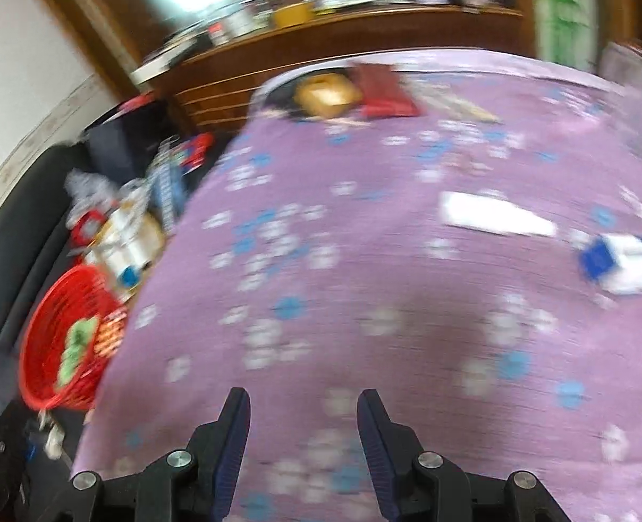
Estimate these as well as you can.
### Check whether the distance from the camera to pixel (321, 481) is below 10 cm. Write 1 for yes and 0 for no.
0

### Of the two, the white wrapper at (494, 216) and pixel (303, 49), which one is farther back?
pixel (303, 49)

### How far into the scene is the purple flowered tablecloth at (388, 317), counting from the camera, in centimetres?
24.5

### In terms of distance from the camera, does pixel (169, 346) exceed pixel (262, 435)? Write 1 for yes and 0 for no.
1

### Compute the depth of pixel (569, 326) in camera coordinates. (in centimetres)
19.5

